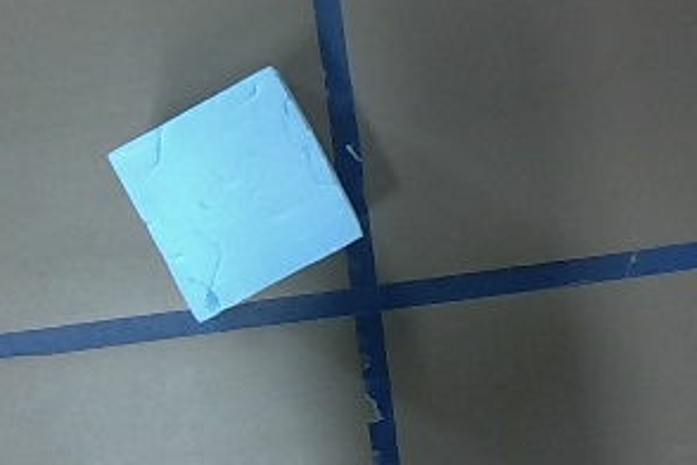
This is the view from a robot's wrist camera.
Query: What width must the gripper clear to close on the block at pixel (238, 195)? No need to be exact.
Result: 2 inches.
